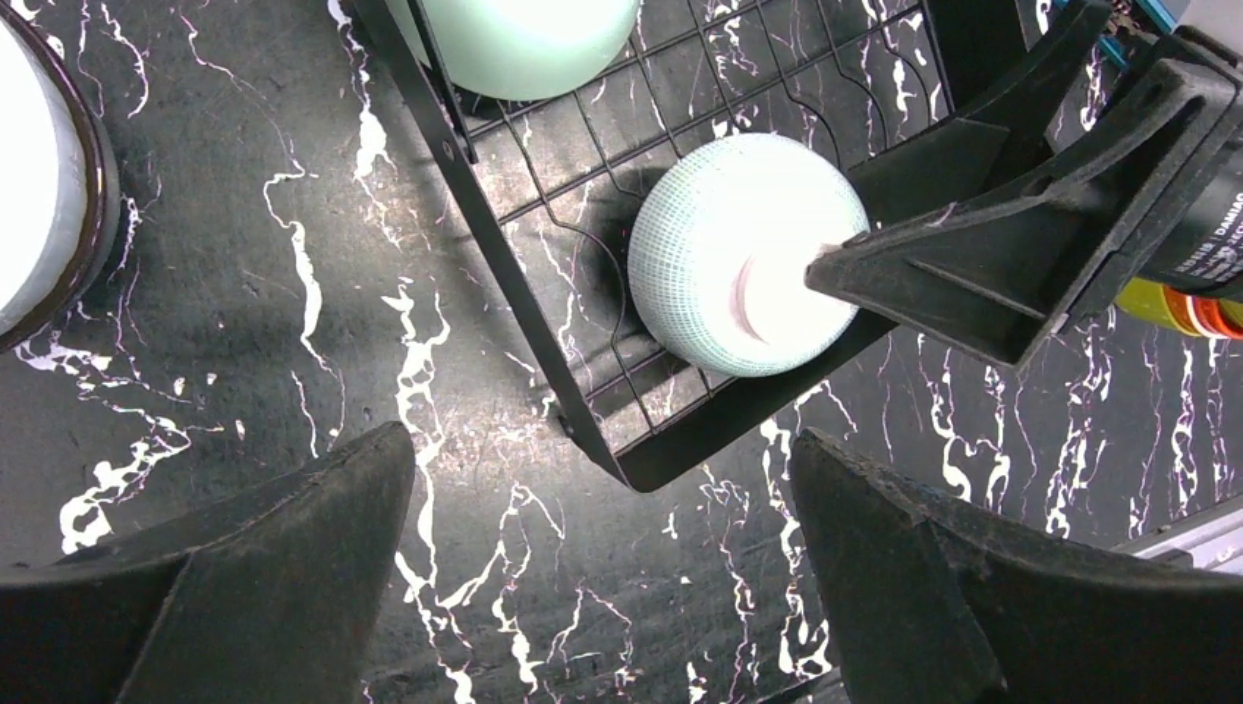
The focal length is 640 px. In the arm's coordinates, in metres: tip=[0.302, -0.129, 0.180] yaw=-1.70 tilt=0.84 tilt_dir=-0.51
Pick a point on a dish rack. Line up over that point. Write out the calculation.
Dish rack: pixel (727, 57)
Where the gripper would land: (470, 358)
Error right in the picture ≈ 0.135 m
Error up in the picture ≈ 0.153 m
Picture right, in the arm's axes = (cos(yaw), sin(yaw)) = (cos(-1.70), sin(-1.70)) = (-0.129, -0.992)
Picture up, in the arm's axes = (-sin(yaw), cos(yaw)) = (0.992, -0.129)
Move = error right · picture right + error up · picture up = 0.135 · (-0.129, -0.992) + 0.153 · (0.992, -0.129) = (0.134, -0.154) m
Goal = tip + move = (0.302, -0.129) + (0.134, -0.154) = (0.436, -0.283) m
Length of the move = √(0.134² + (-0.154)²) = 0.204 m
Lined up to begin with (within 0.02 m)? 0.204 ≥ 0.02, so no
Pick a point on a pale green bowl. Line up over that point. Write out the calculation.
Pale green bowl: pixel (524, 47)
Where the gripper would land: (470, 358)
Error right in the picture ≈ 0.013 m
Error up in the picture ≈ 0.126 m
Picture right, in the arm's axes = (cos(yaw), sin(yaw)) = (cos(-1.70), sin(-1.70)) = (-0.129, -0.992)
Picture up, in the arm's axes = (-sin(yaw), cos(yaw)) = (0.992, -0.129)
Move = error right · picture right + error up · picture up = 0.013 · (-0.129, -0.992) + 0.126 · (0.992, -0.129) = (0.123, -0.029) m
Goal = tip + move = (0.302, -0.129) + (0.123, -0.029) = (0.425, -0.158) m
Length of the move = √(0.123² + (-0.029)²) = 0.126 m
Lined up to begin with (within 0.02 m)? 0.126 ≥ 0.02, so no
